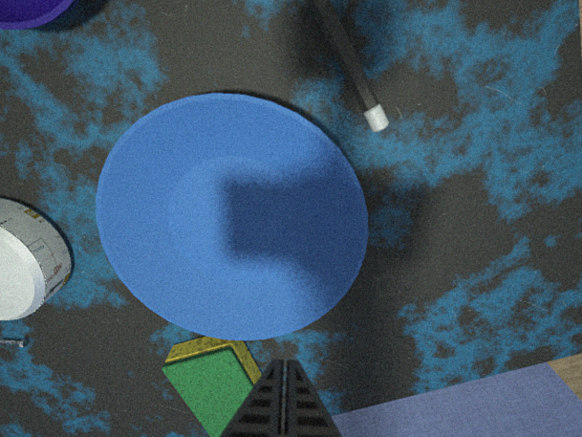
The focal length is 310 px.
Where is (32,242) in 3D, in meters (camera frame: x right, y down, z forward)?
(-0.170, 0.016, 0.201)

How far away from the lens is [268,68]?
7.14 inches

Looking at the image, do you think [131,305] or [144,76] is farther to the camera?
[131,305]

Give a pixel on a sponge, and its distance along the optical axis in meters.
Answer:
[212, 379], 0.249 meters

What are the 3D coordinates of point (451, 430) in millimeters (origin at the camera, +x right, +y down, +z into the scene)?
(190, 251, 366)

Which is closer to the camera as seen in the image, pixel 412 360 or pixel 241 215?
pixel 241 215

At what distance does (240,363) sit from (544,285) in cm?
24.3

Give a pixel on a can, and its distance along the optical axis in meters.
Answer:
(19, 259), 0.196 meters

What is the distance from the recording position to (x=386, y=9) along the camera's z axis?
0.554 feet

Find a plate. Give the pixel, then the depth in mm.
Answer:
[231, 216], 215 mm

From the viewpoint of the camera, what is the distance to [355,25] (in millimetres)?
172

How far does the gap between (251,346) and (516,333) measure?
222 mm

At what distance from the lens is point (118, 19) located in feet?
0.57

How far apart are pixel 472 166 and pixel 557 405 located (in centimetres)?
33.5

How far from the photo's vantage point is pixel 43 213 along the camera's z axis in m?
0.22

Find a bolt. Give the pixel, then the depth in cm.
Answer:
(21, 342), 26.3 cm

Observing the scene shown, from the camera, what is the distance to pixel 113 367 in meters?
0.28

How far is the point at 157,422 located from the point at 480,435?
355 millimetres

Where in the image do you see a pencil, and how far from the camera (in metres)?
(346,57), 0.170 metres

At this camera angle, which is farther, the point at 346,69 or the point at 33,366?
the point at 33,366

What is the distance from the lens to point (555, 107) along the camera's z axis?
18.8cm

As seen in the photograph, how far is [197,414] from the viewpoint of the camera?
0.27 meters
